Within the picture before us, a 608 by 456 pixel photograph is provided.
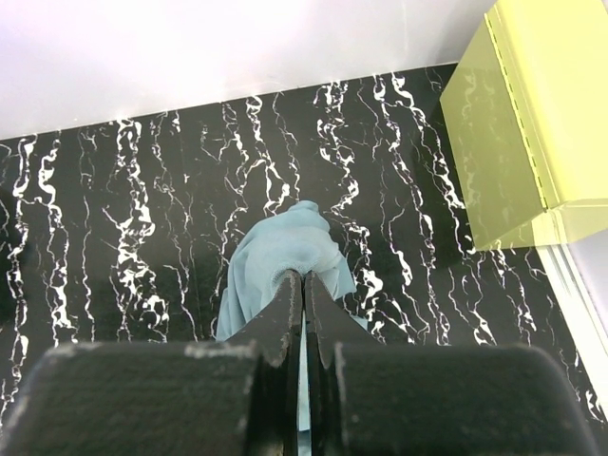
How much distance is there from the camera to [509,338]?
519 mm

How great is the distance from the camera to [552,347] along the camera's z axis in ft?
1.695

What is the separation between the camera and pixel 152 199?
577 mm

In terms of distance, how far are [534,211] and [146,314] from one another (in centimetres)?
51.4

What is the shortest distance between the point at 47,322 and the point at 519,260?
68.9cm

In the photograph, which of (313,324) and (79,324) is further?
(79,324)

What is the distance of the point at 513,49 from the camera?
432 millimetres

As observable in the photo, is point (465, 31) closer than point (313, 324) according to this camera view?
No

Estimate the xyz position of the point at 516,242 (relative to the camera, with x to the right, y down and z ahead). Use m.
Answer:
(0.297, 0.015, 0.526)

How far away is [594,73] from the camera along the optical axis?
420mm

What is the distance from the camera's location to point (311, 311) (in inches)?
3.96

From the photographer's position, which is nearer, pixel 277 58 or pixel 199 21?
pixel 199 21

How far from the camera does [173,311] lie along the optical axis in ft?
1.724

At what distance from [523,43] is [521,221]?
207mm

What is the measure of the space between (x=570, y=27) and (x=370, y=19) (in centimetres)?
25.0

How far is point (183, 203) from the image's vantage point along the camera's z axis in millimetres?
575

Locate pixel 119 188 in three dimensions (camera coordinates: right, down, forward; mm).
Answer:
(-297, -68, 582)

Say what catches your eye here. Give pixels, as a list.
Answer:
- grey-blue t-shirt [280, 249]
